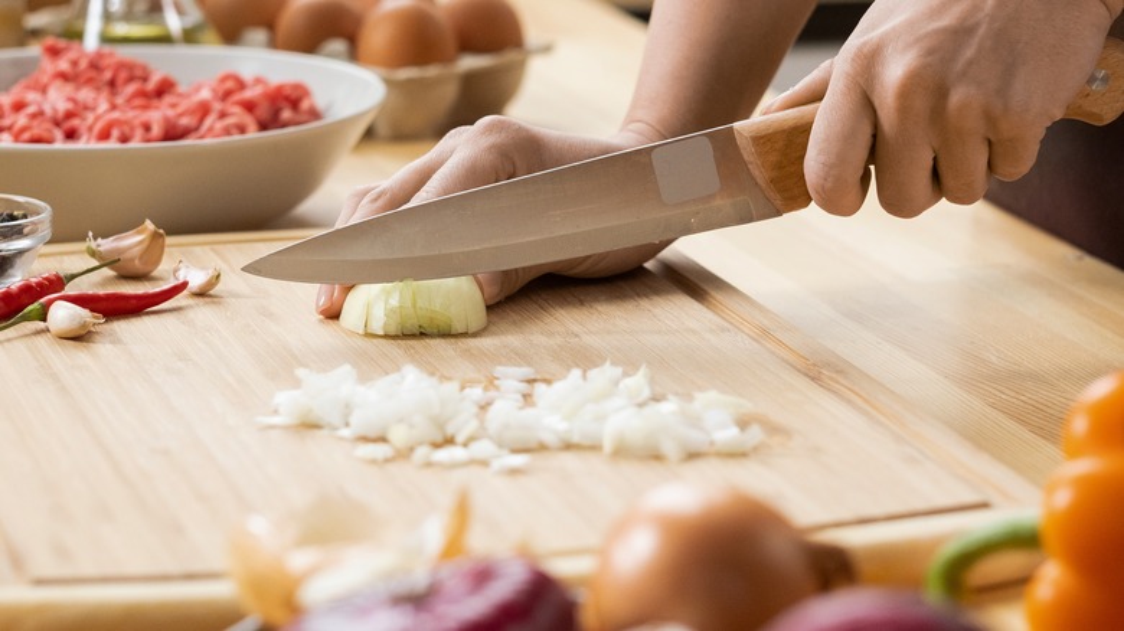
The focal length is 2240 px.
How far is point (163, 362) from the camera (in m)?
0.94
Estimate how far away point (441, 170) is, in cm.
101.8
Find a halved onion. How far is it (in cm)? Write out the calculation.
Pixel: (415, 307)
Edges: (340, 311), (484, 306)
Size in pixels = sqrt((484 - 340)**2 + (311 - 306)**2) = 144 px
Physical size ~ 6.3 cm
Distance = focal length * physical size / size in pixels = 2240 * 6.3 / 144 = 98.0 cm
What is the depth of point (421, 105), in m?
1.37
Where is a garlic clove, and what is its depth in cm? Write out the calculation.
Pixel: (130, 249)
Edges: (87, 252), (163, 248)
Size in pixels = sqrt((163 - 87)**2 + (252 - 248)**2) = 76 px
Physical size ~ 3.6 cm
Distance = focal length * physical size / size in pixels = 2240 * 3.6 / 76 = 106.1 cm
